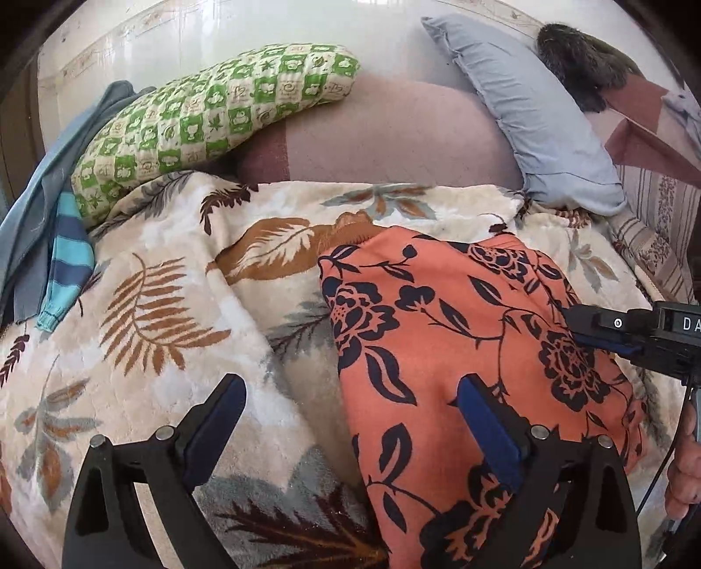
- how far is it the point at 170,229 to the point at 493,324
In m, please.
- My estimate is 0.38 m.
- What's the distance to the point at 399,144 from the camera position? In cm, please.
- I'd estimate 40 cm.
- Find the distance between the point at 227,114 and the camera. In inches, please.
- Approximately 11 in.
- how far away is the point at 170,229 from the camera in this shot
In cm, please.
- Somewhere near 29 cm.
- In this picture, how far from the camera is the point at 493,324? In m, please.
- Somewhere near 0.15 m.
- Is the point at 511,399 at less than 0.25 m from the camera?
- Yep.
